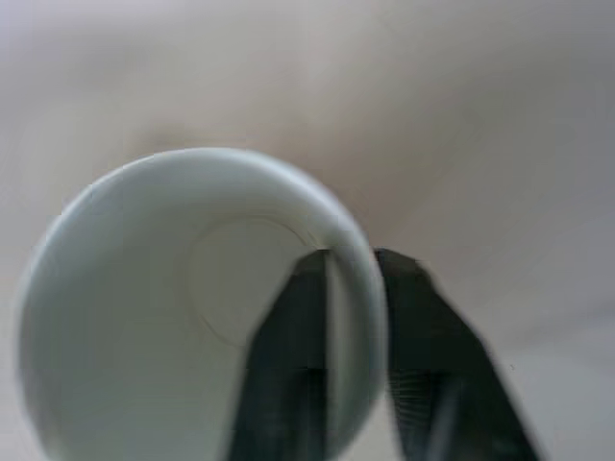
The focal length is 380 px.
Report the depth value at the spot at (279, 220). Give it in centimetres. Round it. 13 centimetres
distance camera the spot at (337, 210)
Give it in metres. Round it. 0.09 metres
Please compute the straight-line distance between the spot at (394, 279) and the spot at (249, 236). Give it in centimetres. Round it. 7 centimetres
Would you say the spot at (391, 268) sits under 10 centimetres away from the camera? yes
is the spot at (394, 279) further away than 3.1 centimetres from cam yes
